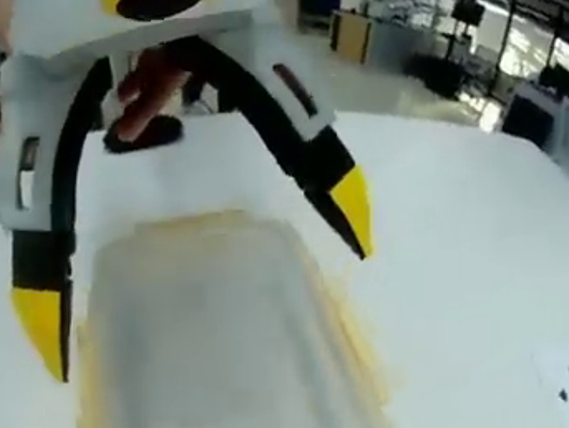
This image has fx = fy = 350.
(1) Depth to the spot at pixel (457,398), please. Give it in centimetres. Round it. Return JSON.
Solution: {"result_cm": 20}
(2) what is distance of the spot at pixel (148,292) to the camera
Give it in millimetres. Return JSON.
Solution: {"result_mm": 229}
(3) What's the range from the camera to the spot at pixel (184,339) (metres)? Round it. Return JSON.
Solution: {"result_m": 0.20}
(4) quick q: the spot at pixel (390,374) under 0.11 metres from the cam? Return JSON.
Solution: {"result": false}
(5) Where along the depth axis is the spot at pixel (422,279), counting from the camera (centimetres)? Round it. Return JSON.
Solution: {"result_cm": 28}
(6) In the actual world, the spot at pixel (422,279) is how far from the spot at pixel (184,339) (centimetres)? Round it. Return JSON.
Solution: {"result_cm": 20}
